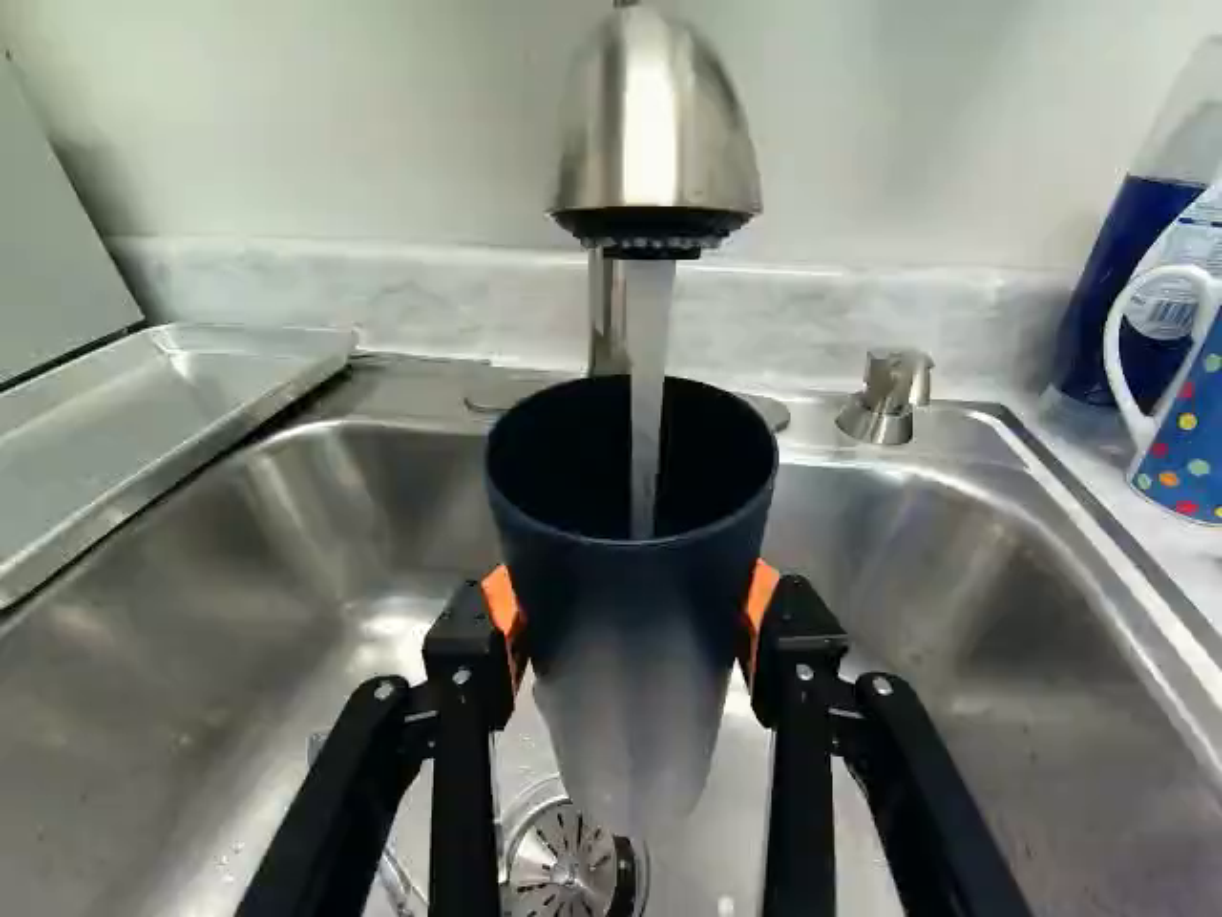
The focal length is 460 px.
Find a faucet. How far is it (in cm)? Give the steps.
Location: (875, 415)
Edges: (867, 442), (909, 350)
Size in the image = sqrt((909 - 867)^2 + (442 - 350)^2) = 101 px
True size ≈ 6.7 cm
Distance from the camera = focal length * true size / size in the image = 460 * 6.7 / 101 = 30.5 cm
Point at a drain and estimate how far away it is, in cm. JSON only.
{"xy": [569, 868], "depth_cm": 31.2}
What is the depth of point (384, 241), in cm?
41.6
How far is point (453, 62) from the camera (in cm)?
33.4
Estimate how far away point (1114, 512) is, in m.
0.272
